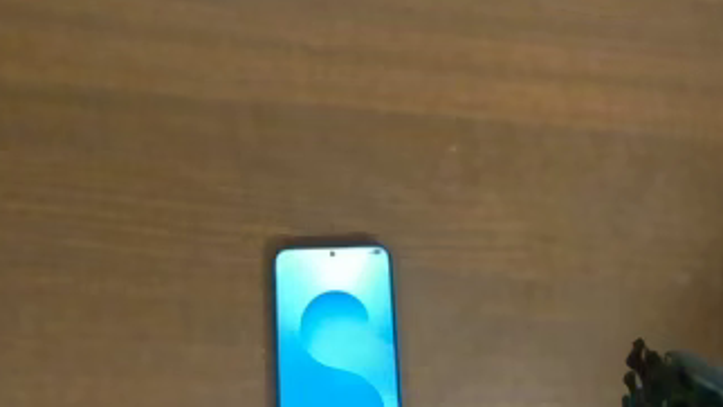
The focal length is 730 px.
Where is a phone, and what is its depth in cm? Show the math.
Pixel: (340, 385)
Edge pixels: (277, 386), (398, 381)
Size in pixels = √((398 − 277)² + (386 − 381)²) = 121 px
Actual size ≈ 7.4 cm
Depth = focal length × actual size / size in pixels = 730 × 7.4 / 121 = 44.6 cm
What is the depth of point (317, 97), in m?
0.494
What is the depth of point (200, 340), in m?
0.441
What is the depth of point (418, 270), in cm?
47.5
